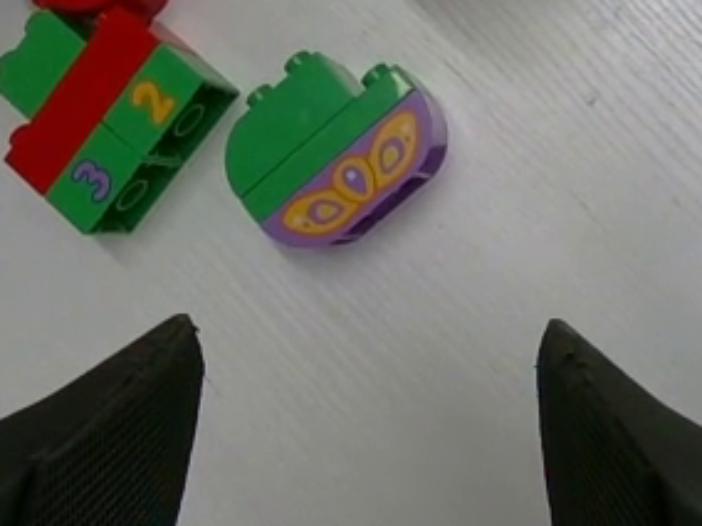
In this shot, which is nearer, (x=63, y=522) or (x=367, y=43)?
(x=63, y=522)

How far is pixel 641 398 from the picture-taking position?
0.111m

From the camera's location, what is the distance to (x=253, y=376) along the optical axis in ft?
1.095

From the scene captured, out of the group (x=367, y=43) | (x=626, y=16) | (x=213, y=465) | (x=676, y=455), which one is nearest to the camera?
(x=676, y=455)

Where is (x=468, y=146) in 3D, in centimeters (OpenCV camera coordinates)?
(3.8, -3.8, 31.1)

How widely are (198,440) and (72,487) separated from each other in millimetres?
247

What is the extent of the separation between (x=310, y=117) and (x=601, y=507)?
20.8 centimetres

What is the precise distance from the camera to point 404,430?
1.053 ft

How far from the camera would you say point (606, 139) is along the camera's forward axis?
300 millimetres

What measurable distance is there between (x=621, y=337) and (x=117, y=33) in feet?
0.609

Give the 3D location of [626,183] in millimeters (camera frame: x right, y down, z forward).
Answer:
(87, -25, 299)

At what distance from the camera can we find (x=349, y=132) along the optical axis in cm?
28.9

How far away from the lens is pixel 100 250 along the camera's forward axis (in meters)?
0.346

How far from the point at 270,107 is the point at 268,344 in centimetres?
8.3

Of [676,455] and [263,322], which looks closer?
[676,455]

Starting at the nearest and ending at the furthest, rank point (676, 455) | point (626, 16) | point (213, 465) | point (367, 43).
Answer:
point (676, 455), point (626, 16), point (367, 43), point (213, 465)

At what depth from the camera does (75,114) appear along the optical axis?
31.2 cm

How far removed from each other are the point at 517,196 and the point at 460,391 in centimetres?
6.6

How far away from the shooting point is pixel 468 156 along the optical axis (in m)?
0.311

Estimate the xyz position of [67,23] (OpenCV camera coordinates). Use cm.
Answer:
(-9.1, -7.8, 31.5)

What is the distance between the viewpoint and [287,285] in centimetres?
32.9

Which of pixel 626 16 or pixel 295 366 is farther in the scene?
pixel 295 366

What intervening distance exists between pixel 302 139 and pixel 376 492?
120 millimetres
